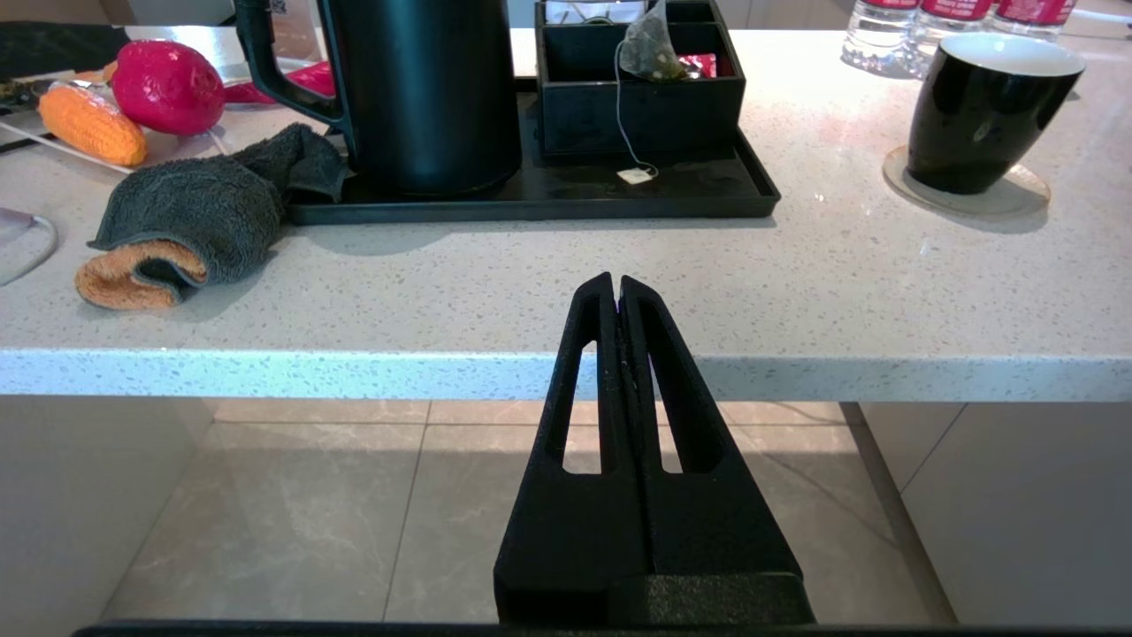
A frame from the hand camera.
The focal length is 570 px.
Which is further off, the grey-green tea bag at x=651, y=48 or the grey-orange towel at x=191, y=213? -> the grey-green tea bag
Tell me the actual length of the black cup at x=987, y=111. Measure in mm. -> 123 millimetres
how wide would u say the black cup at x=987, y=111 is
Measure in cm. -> 8.7 centimetres
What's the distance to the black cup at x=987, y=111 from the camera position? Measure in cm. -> 40.3 centimetres
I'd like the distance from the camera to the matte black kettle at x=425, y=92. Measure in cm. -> 38.5 centimetres
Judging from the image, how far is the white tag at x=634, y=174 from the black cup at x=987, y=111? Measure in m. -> 0.255 metres
